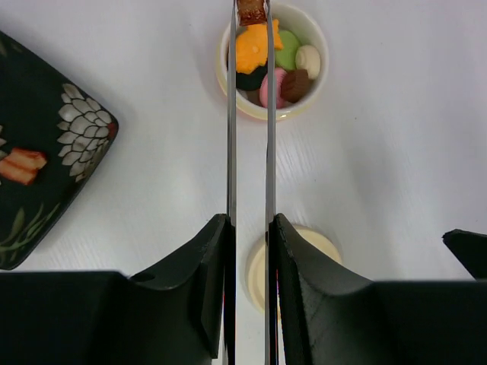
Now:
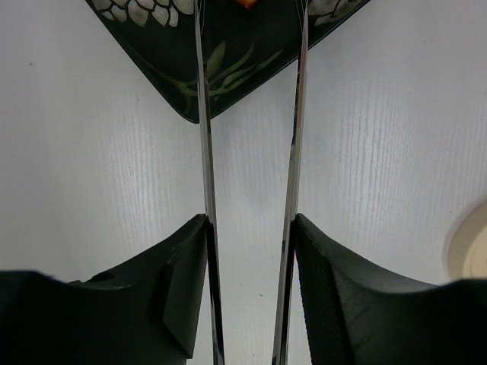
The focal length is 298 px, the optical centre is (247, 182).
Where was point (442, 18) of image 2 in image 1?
[165, 148]
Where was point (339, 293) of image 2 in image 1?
on the gripper
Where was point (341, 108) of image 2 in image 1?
[124, 220]
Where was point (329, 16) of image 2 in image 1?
[82, 174]
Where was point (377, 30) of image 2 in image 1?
[128, 166]
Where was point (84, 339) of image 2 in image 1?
on the gripper
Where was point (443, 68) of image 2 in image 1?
[180, 175]
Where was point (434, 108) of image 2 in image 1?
[187, 200]
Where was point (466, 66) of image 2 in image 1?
[195, 169]
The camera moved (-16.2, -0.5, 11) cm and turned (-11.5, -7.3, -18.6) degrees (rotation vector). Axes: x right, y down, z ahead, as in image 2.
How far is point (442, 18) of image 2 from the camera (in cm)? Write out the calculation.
Match in image 1: (165, 148)
Lens distortion: small
With the camera's turn undone = (165, 148) rotated by (11.5, 7.3, 18.6) degrees = (226, 68)
Shift in x = 226 − 442 = -216 px
Pixels from centre = 226 − 247 = -21 px
Depth = (focal length × move right − pixels from centre × move ahead) ÷ shift = (298 × (-16.2) − (-21) × 11) ÷ (-216) = (-4827.6 − (-231)) ÷ (-216) = -4596.6 ÷ (-216) = 21.3 cm
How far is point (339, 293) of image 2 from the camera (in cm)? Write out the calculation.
Match in image 1: it moves with the camera, so can't triangulate
Depth by eye ≈ 7.3 cm
